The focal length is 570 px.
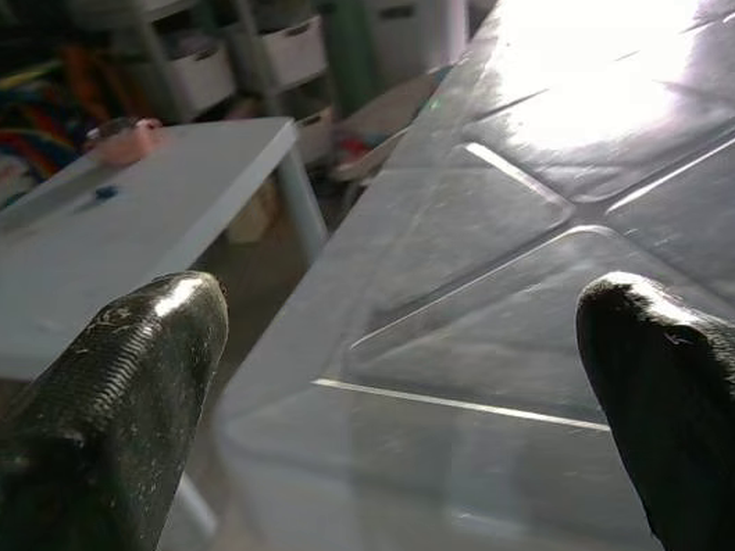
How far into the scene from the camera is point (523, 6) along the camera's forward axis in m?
0.53

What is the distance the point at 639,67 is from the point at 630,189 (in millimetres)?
156

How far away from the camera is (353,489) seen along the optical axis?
14.7cm

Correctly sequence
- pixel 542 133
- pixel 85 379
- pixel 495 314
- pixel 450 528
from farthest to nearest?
pixel 542 133 → pixel 495 314 → pixel 450 528 → pixel 85 379

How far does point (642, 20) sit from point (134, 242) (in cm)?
74.7

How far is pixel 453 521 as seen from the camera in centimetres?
13.4

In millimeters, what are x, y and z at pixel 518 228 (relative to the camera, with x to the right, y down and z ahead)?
(59, -18, 220)

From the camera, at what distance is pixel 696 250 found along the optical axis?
18.9cm

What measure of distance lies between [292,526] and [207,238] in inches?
31.30

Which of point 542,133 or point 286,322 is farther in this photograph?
point 542,133

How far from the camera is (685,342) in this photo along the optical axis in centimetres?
7.2

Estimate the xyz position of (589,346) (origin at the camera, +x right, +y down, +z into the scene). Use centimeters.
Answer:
(3.9, 1.2, 9.9)

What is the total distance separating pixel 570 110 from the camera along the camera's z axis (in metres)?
0.30

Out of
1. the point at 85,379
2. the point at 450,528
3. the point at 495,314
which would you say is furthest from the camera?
the point at 495,314

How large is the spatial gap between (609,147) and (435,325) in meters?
0.14

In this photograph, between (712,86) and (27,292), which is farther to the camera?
(27,292)

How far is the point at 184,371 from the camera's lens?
8.4 cm

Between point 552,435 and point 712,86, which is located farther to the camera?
point 712,86

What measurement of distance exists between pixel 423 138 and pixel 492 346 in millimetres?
171

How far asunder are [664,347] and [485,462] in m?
0.07

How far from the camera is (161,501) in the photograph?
0.258ft

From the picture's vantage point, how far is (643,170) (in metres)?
0.24

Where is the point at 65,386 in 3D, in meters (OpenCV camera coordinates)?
(-0.034, 0.013, 0.064)
